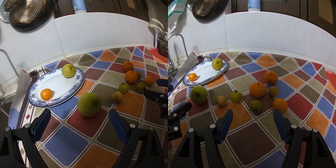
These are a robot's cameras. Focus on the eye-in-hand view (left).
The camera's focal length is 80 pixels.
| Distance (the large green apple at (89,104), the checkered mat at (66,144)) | 9.3 centimetres |
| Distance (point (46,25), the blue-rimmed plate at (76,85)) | 30.3 centimetres |
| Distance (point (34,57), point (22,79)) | 12.3 centimetres |
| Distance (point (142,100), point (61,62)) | 34.6 centimetres |
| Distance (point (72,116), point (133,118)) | 13.7 centimetres |
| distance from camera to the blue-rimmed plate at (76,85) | 23.5 centimetres |
